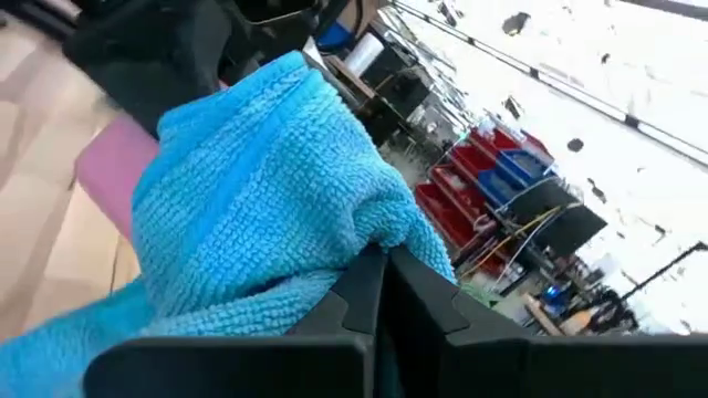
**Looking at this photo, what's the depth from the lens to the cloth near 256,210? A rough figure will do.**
Approximately 10 centimeters

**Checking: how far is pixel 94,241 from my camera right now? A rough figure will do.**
Approximately 32 centimeters

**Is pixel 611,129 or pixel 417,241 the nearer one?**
Pixel 417,241

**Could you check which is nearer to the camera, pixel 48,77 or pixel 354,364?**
Pixel 354,364

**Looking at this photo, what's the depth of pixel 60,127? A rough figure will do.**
Approximately 39 centimeters

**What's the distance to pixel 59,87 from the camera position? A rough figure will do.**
Approximately 45 centimeters

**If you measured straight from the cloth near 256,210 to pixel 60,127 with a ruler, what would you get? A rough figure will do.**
Approximately 43 centimeters

